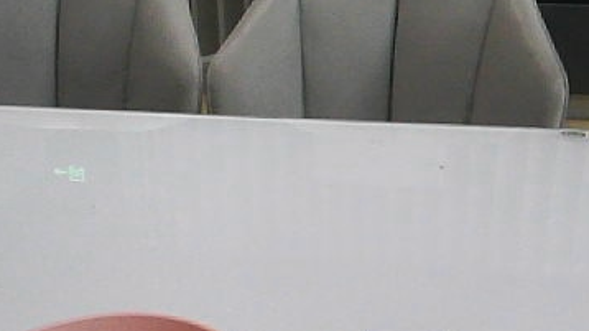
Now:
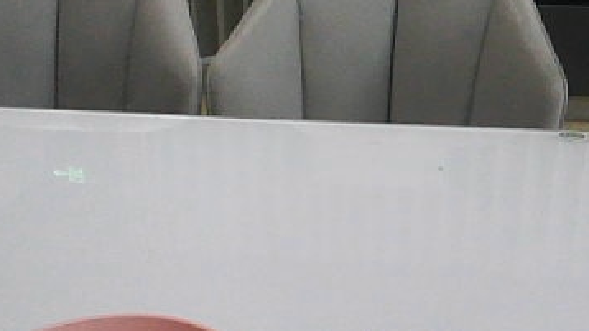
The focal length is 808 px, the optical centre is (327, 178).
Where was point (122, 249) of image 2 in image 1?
[122, 248]
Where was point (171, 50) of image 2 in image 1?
[172, 48]
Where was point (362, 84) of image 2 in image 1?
[363, 83]
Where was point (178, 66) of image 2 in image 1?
[179, 65]
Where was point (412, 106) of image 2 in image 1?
[412, 104]
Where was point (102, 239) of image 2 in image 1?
[102, 238]
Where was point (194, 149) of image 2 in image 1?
[195, 147]
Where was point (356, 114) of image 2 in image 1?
[356, 113]
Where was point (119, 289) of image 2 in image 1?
[119, 287]
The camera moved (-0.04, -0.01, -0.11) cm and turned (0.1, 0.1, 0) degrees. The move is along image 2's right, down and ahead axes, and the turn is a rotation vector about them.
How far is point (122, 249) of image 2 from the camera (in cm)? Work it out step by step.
In image 1: (122, 248)
Lens distortion: small
Corrected for the turn = (122, 248) rotated by (-0.1, -0.1, 0) degrees = (120, 249)
Shift in x = 120 - 122 = -2 px, too small to triangulate
Estimated depth: about 60.1 cm
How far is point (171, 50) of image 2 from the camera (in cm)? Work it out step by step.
In image 1: (172, 48)
Lens distortion: small
Corrected for the turn = (172, 48) rotated by (-0.1, -0.1, 0) degrees = (171, 49)
Shift in y = 49 - 50 = -1 px, too small to triangulate
Estimated depth: about 111.6 cm
